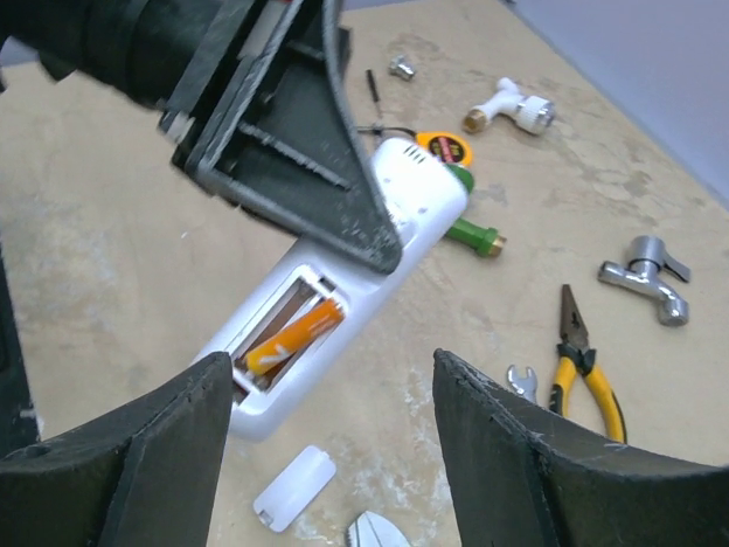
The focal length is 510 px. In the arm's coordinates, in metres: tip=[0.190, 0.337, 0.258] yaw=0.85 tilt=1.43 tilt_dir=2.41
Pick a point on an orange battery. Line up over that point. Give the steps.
Orange battery: at (324, 318)
Spot straight below the gripper: (298, 514)
Gap right in the picture ≈ 0.000 m
Gap up in the picture ≈ 0.036 m
Picture right, in the arm's axes = (cos(yaw), sin(yaw)) = (cos(0.85), sin(0.85)) = (0.660, 0.751)
Picture up, in the arm's axes = (-sin(yaw), cos(yaw)) = (-0.751, 0.660)
Move = gap right × picture right + gap up × picture up = 0.000 × (0.660, 0.751) + 0.036 × (-0.751, 0.660) = (-0.027, 0.024) m
Goal = tip + move = (0.190, 0.337) + (-0.027, 0.024) = (0.163, 0.361) m
Length of the move = √((-0.027)² + 0.024²) = 0.036 m
Lined up before moving (within 0.02 m)? 0.036 ≥ 0.02, so no
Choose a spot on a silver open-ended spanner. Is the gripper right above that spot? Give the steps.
Silver open-ended spanner: at (516, 378)
Spot straight below the gripper: (298, 514)
Gap right in the picture ≈ 0.174 m
Gap up in the picture ≈ 0.106 m
Picture right, in the arm's axes = (cos(yaw), sin(yaw)) = (cos(0.85), sin(0.85)) = (0.660, 0.751)
Picture up, in the arm's axes = (-sin(yaw), cos(yaw)) = (-0.751, 0.660)
Move = gap right × picture right + gap up × picture up = 0.174 × (0.660, 0.751) + 0.106 × (-0.751, 0.660) = (0.035, 0.201) m
Goal = tip + move = (0.190, 0.337) + (0.035, 0.201) = (0.225, 0.538) m
Length of the move = √(0.035² + 0.201²) = 0.204 m
Lined up (within 0.02 m)? 0.204 ≥ 0.02, so no
